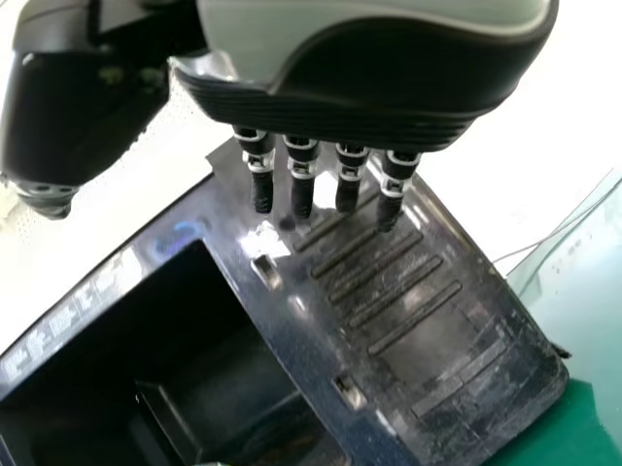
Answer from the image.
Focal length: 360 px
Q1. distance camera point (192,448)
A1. Around 40.5cm

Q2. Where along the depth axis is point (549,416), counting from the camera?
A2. Around 15.9cm

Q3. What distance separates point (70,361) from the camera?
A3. Around 23.2cm

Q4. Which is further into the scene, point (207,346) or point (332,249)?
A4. Point (207,346)

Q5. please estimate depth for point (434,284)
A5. Around 18.5cm

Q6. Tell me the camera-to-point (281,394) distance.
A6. Around 43.7cm

